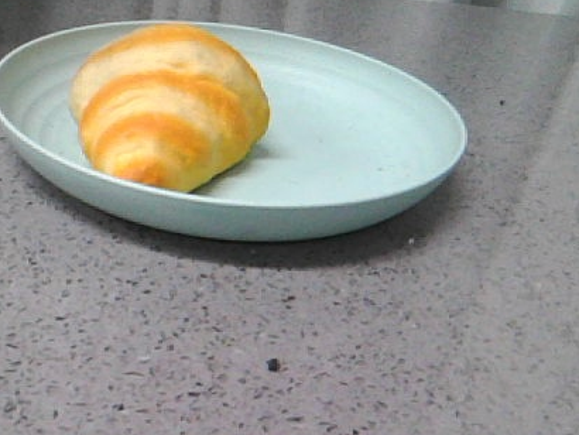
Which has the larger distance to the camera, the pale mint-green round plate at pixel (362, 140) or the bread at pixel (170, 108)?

Probably the pale mint-green round plate.

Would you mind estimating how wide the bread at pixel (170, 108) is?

Around 7.6 centimetres across.

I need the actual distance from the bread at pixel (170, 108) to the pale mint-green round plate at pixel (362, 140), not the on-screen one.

About 11.4 centimetres apart.

